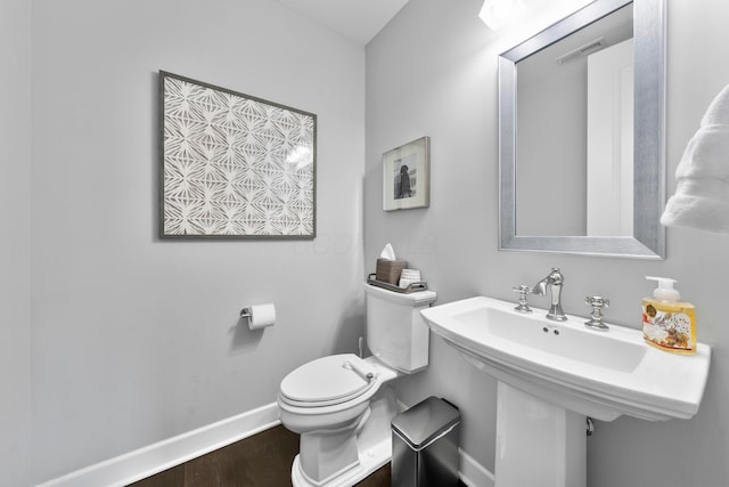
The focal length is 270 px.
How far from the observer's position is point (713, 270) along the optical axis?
66cm

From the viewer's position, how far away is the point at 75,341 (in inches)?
45.2

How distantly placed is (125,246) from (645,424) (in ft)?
6.51

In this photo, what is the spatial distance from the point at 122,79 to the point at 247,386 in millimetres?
1624

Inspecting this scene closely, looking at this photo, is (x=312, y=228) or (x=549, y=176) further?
(x=312, y=228)

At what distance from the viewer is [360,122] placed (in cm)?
193

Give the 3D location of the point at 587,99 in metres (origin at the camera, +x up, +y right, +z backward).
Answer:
(0.48, 0.74, -0.90)

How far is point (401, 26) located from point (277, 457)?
2.46 metres

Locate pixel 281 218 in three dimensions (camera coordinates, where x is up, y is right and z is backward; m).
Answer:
(0.15, -0.49, -1.62)

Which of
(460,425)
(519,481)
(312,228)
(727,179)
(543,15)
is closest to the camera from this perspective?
(727,179)

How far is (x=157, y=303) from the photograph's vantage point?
1.31 metres

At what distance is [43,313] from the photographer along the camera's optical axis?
109 centimetres

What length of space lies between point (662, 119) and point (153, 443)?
228 cm

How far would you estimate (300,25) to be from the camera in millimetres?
1667

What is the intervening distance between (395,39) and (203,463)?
99.9 inches

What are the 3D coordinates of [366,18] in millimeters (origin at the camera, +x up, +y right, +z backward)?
(1398, 11, -1695)

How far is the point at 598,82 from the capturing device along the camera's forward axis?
875mm

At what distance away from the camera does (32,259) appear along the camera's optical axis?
106 centimetres

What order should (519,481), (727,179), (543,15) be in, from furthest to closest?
(543,15) → (519,481) → (727,179)

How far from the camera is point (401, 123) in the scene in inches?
63.7

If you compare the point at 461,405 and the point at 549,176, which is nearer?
the point at 549,176

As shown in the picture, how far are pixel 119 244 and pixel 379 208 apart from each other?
53.5 inches

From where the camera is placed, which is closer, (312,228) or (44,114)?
(44,114)
